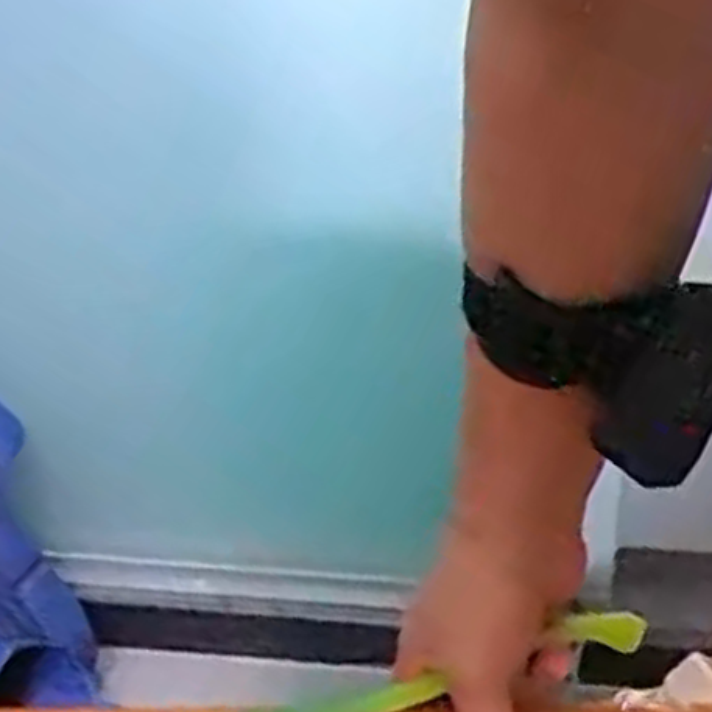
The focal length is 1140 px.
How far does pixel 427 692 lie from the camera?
0.469 meters

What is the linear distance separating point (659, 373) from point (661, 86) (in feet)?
0.321

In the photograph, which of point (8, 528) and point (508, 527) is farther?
point (8, 528)

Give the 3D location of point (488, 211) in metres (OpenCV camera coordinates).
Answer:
(0.045, -0.049, 0.393)

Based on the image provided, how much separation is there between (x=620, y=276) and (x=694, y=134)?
0.167 feet

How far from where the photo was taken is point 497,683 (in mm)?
460

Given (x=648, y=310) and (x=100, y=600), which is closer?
(x=648, y=310)

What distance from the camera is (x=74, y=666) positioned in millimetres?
658

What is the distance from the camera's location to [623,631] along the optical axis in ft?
1.601

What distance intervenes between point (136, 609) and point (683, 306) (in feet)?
1.351

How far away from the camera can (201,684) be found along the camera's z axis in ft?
2.252

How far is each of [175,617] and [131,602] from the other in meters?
0.028

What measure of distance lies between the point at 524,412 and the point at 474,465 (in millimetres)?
27

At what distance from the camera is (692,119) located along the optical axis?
37.8 centimetres

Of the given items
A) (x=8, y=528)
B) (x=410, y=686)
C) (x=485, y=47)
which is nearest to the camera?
(x=485, y=47)

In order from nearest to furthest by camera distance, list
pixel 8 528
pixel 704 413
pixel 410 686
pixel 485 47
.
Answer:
pixel 485 47 < pixel 704 413 < pixel 410 686 < pixel 8 528

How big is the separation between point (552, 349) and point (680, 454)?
61 mm

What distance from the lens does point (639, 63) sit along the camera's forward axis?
1.203ft

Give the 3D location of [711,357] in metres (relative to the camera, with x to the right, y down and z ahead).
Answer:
(0.125, 0.001, 0.408)

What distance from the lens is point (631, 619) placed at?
0.487 meters

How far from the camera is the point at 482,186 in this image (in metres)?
0.394

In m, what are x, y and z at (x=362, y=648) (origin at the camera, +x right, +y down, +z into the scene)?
(0.004, 0.183, 0.704)
